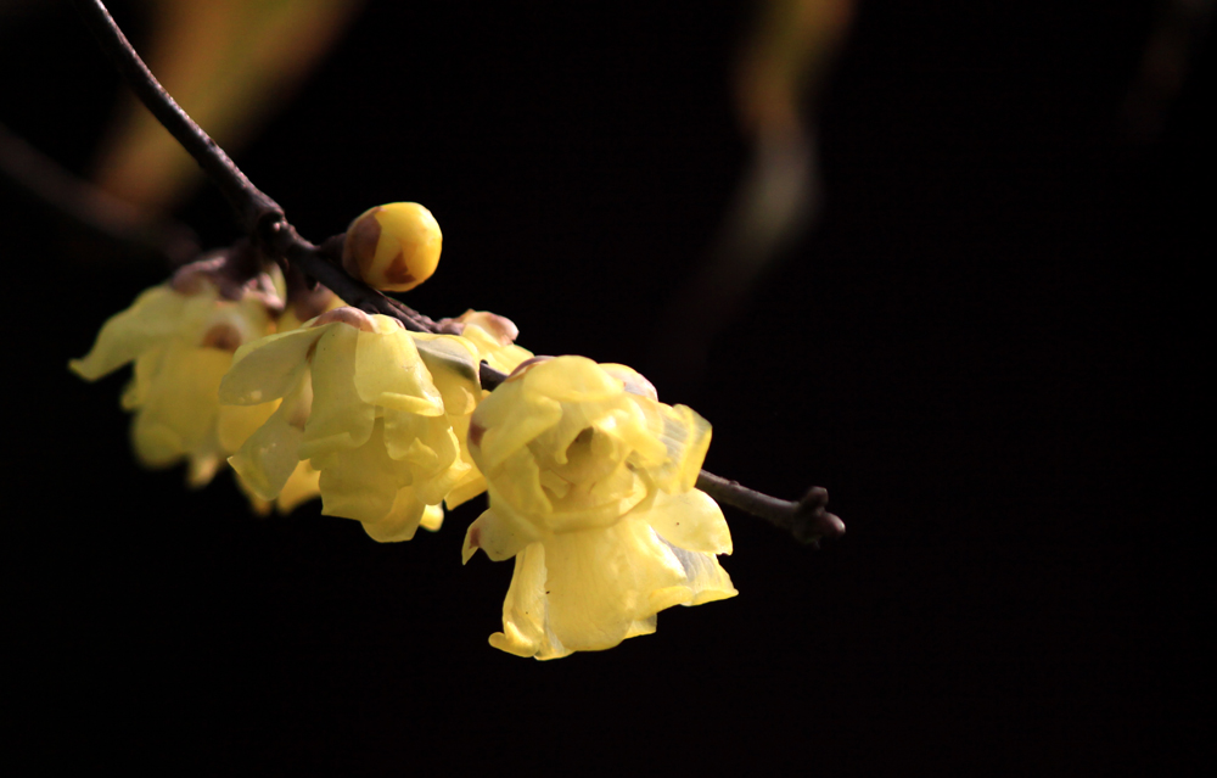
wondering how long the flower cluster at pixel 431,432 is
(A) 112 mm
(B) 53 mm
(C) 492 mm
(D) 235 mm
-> B
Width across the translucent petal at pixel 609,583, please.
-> 10 mm
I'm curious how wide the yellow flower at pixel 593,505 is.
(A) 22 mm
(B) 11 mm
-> A
